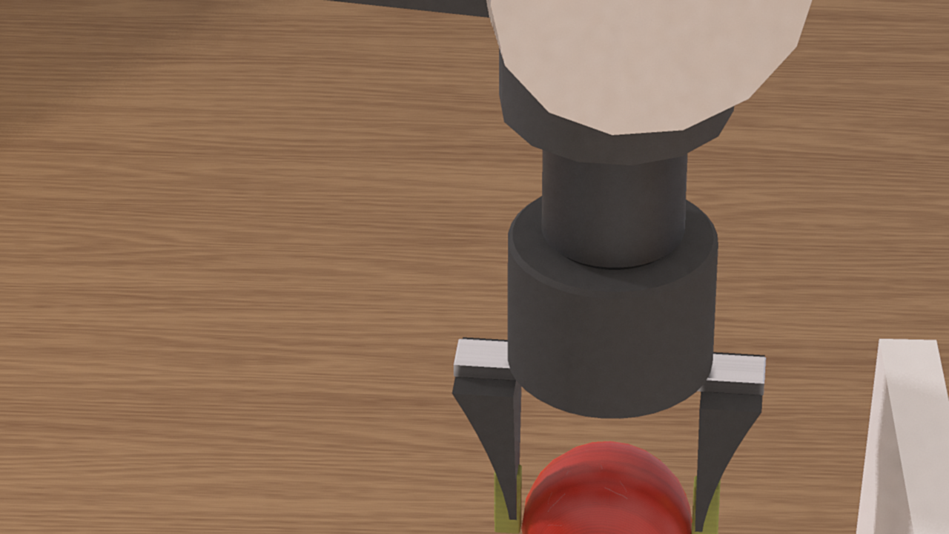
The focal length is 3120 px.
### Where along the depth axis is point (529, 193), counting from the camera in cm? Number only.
338

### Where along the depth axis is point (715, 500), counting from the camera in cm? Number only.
110

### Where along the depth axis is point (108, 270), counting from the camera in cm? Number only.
324

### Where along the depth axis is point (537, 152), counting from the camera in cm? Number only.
345

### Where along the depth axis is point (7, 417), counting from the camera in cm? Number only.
302

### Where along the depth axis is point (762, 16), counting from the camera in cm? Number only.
94

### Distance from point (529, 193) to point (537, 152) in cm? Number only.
9

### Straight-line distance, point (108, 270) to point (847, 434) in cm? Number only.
79

